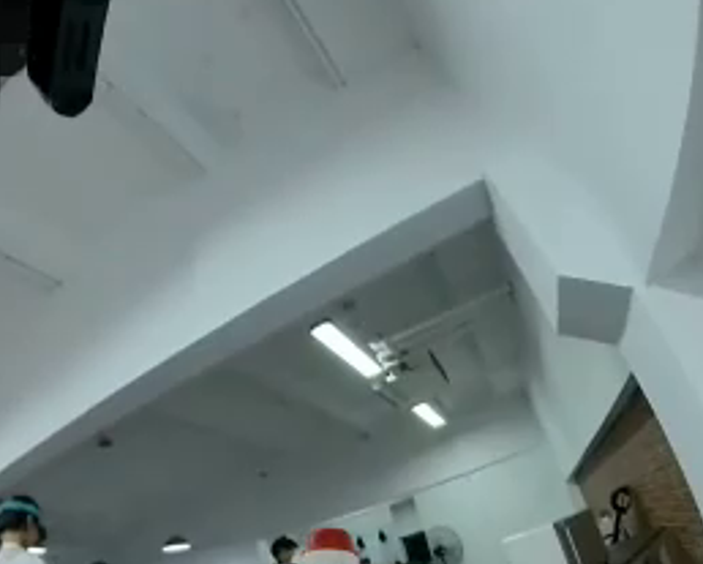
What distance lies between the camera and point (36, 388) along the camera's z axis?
2.296 m

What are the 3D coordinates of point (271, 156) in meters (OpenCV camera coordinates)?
(-0.405, -0.652, 2.093)

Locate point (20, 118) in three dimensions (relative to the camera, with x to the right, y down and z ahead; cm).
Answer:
(-172.6, -95.6, 180.6)

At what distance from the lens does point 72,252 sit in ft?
8.335

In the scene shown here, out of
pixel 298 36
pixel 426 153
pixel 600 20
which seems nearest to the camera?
pixel 600 20

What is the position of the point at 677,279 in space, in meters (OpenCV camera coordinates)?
(0.830, -0.040, 0.914)

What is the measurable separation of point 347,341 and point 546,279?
2.367 m

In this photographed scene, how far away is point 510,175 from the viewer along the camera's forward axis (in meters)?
1.309

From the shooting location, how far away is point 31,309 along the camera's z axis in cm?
275.0

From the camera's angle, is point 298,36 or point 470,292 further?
point 470,292

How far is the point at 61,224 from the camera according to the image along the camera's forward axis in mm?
2372

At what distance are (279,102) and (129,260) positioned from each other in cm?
128.1

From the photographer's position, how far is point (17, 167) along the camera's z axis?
1.993 metres

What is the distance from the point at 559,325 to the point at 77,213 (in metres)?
2.729

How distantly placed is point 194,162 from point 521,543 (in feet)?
8.280

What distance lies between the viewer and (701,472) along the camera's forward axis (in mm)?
846

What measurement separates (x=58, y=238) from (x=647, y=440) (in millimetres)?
3750

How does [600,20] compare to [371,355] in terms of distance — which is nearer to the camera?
[600,20]

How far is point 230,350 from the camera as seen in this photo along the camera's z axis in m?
1.845

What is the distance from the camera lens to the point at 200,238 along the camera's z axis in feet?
6.774

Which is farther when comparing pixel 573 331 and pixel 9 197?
pixel 9 197

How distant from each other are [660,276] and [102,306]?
269.2cm

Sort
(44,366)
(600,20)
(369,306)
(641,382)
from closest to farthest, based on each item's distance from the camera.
(600,20)
(641,382)
(44,366)
(369,306)
